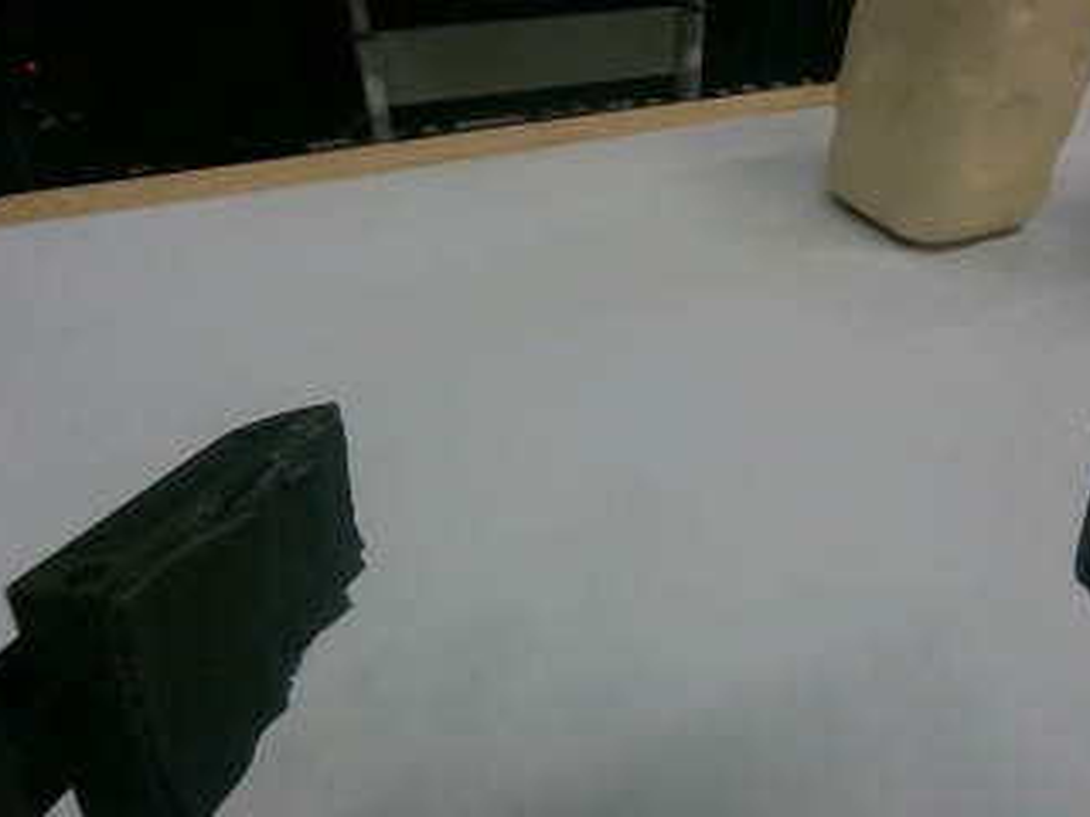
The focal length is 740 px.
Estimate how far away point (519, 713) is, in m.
0.16
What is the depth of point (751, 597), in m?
0.19
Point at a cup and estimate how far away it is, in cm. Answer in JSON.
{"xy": [955, 110], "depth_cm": 29.3}
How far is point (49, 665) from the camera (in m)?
0.05
